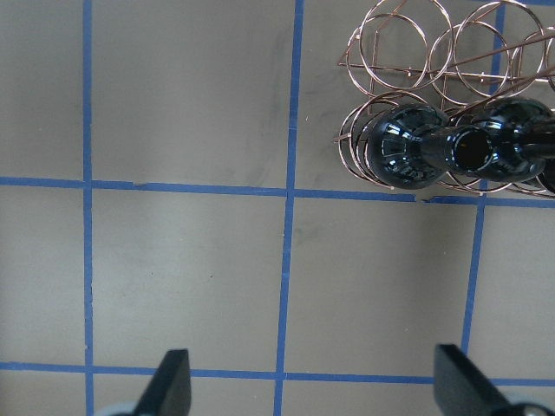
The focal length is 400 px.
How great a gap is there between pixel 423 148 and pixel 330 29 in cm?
24.0

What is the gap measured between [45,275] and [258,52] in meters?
0.38

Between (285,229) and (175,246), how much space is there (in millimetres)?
138

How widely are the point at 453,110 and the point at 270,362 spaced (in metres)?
0.39

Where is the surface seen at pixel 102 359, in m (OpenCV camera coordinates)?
(-0.230, 0.197, 0.512)

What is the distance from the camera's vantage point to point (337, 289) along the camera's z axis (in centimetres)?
50.6

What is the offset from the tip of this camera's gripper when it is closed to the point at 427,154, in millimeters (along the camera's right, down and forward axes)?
(94, -97, 131)

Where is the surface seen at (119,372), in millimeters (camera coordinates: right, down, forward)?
(-210, 215, 515)

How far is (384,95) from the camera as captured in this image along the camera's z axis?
16.56 inches

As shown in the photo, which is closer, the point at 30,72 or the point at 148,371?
the point at 30,72

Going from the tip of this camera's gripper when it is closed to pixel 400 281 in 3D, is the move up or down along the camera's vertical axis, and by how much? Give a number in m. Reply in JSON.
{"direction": "down", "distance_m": 0.036}

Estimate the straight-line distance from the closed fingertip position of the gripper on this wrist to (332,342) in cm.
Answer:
37.7

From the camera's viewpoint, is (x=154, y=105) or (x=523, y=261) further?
(x=523, y=261)

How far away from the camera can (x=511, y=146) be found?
0.761ft

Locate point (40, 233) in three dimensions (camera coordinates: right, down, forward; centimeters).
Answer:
(-29.7, 3.5, 49.0)

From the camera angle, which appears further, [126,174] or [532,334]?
[532,334]

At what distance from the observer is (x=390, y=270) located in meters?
0.50

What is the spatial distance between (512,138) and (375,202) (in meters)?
0.26

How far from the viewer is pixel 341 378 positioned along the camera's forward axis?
0.52 m

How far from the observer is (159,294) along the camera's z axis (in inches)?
19.78

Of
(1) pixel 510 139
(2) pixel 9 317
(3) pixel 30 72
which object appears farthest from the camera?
(2) pixel 9 317

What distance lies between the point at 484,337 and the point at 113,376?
48.2 centimetres

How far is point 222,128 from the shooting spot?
1.571 feet

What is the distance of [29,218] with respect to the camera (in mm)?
488

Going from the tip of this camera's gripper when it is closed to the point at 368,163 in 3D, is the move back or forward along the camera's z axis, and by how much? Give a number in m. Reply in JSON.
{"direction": "forward", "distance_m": 0.191}

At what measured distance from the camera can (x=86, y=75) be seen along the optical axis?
468 mm

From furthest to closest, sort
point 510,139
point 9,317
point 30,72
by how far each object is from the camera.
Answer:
1. point 9,317
2. point 30,72
3. point 510,139
